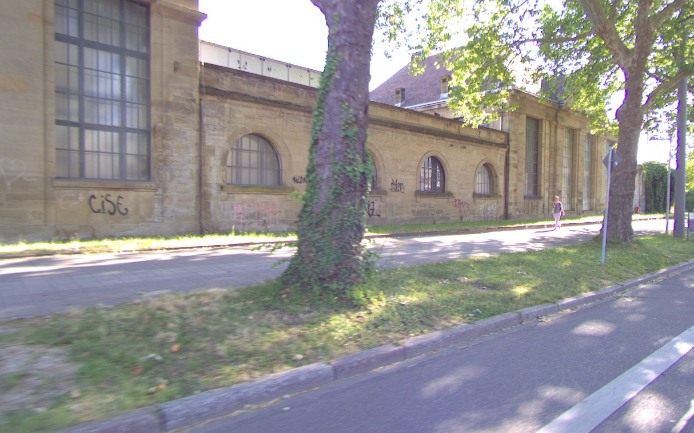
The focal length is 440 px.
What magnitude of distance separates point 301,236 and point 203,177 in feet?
31.4

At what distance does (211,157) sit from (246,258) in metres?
6.37

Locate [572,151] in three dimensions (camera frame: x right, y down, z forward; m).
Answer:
(17.58, -4.91, 34.00)

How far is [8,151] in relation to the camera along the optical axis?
1101 centimetres

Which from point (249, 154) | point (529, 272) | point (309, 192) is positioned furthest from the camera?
point (249, 154)

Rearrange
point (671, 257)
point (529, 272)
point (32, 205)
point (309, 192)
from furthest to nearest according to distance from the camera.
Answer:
point (671, 257) > point (32, 205) > point (529, 272) > point (309, 192)

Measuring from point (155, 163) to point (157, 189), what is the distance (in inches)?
29.6

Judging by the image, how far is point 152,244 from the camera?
1045 centimetres

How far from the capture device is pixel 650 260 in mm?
11594

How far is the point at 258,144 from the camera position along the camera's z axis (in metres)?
16.1

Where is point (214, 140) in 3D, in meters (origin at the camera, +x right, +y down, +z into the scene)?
(-4.38, -2.44, 14.72)

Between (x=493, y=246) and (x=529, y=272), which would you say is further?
(x=493, y=246)

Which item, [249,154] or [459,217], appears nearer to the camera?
[249,154]

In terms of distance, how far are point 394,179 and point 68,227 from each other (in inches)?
516

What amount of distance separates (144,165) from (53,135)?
2479 millimetres

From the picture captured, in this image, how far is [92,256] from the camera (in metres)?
8.92

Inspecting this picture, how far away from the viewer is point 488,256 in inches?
423

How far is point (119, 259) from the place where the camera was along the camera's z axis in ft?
28.7

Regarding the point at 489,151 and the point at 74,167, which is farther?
the point at 489,151

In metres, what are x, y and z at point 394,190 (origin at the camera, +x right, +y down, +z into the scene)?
(2.23, -1.17, 20.58)

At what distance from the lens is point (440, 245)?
1321 cm

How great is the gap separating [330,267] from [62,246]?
7237 mm

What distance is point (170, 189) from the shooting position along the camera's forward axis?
44.8 ft
